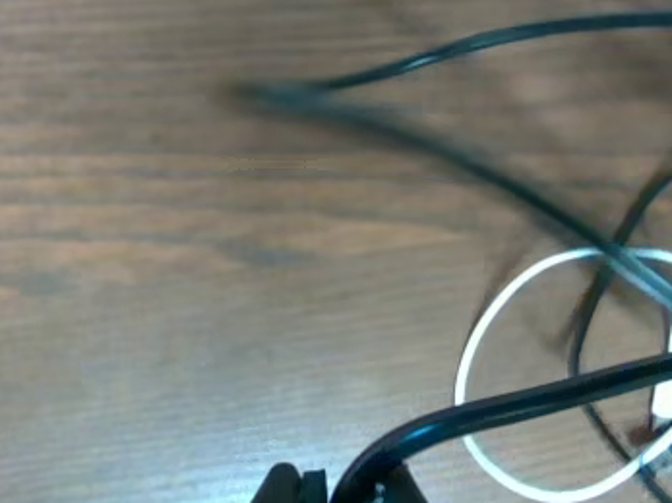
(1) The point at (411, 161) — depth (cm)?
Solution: about 26.7 centimetres
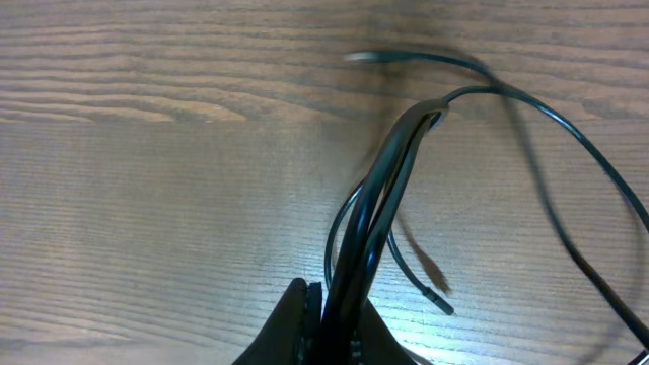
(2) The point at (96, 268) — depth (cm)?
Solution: about 27.6 centimetres
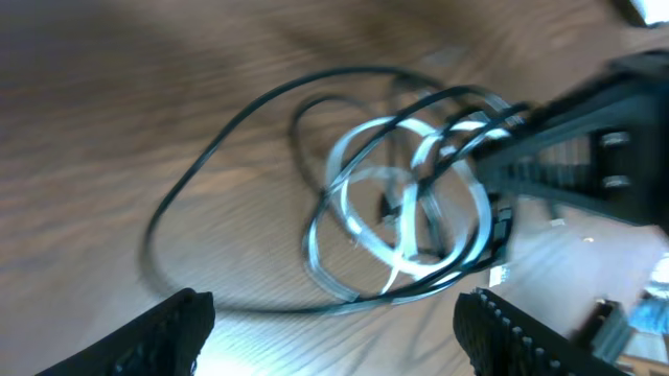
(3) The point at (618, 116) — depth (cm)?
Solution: about 13.8 centimetres
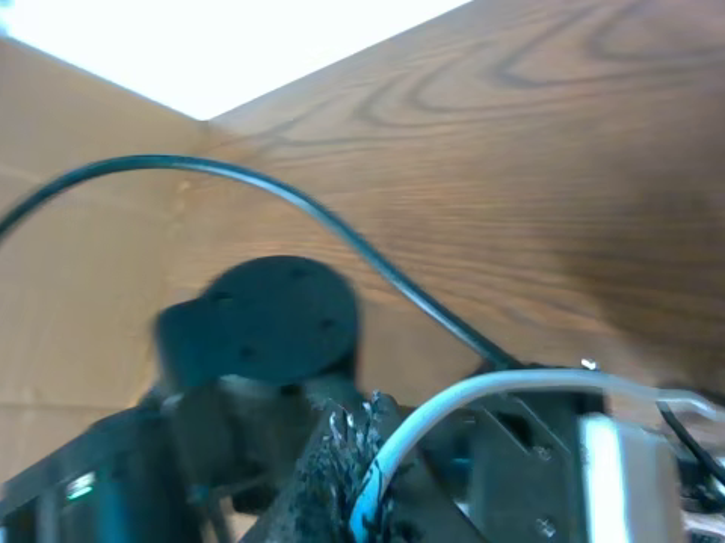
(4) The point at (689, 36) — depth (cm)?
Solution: about 36.8 centimetres
